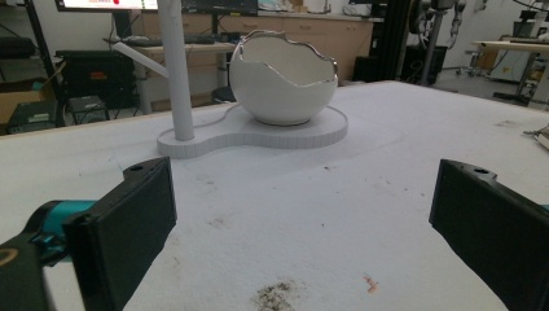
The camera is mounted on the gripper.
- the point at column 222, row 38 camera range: 1.57 m
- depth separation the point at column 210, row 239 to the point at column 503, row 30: 3.48 m
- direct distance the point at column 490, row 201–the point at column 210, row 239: 0.16 m
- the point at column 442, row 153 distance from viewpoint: 0.33 m
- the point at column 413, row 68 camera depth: 3.25 m
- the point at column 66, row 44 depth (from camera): 2.48 m
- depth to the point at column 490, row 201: 0.07 m
